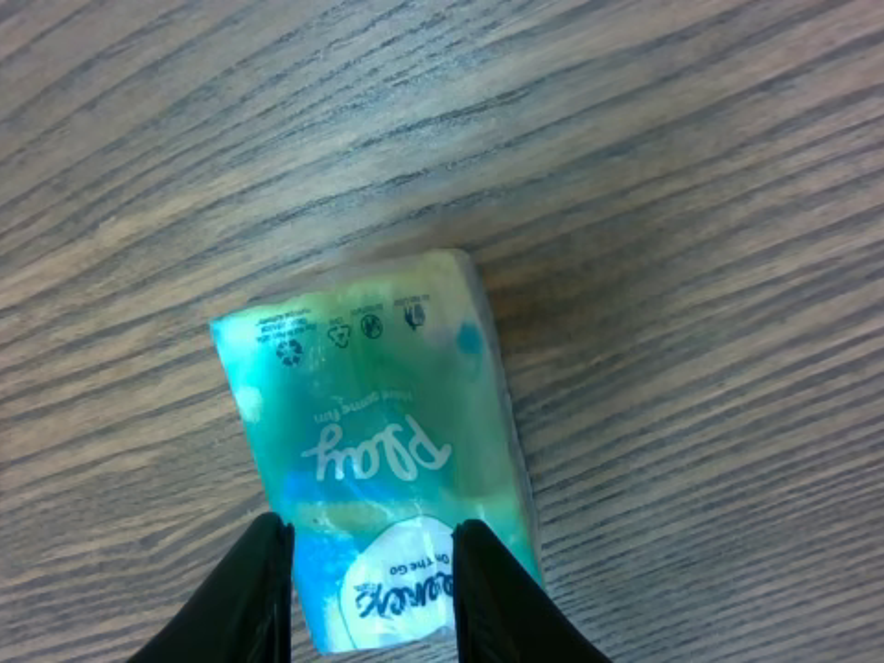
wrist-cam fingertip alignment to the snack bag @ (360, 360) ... left: 0.2 inches; up: 1.1 inches
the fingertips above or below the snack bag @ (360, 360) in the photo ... below
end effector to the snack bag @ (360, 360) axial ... 0.5 inches
